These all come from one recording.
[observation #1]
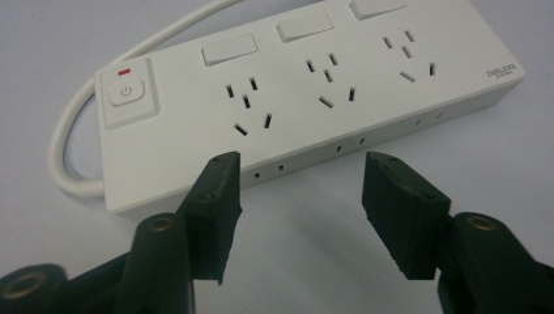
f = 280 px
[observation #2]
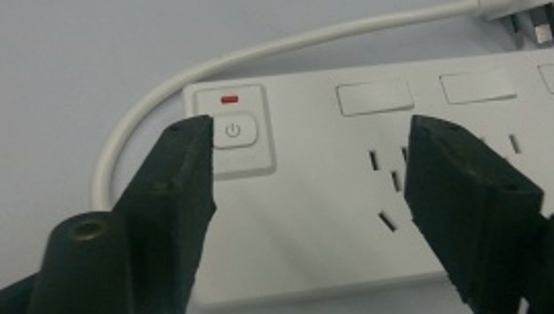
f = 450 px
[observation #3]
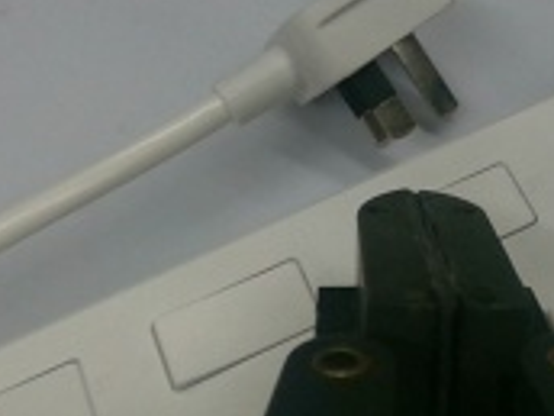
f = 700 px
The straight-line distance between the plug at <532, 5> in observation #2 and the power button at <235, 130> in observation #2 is 15 centimetres.
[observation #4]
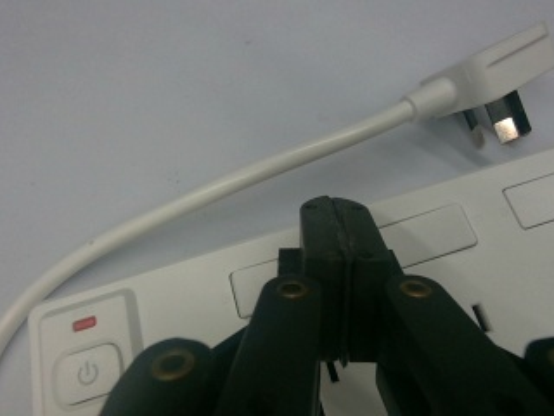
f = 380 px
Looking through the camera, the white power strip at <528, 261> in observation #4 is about 11 centimetres away.
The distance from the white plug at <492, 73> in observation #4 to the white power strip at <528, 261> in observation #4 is 6 centimetres.
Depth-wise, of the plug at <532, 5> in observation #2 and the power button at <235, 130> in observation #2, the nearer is the power button.
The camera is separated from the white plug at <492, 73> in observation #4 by 12 centimetres.
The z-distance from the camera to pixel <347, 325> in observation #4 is 8 centimetres.
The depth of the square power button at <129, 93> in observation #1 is 15 centimetres.
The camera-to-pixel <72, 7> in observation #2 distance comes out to 22 centimetres.
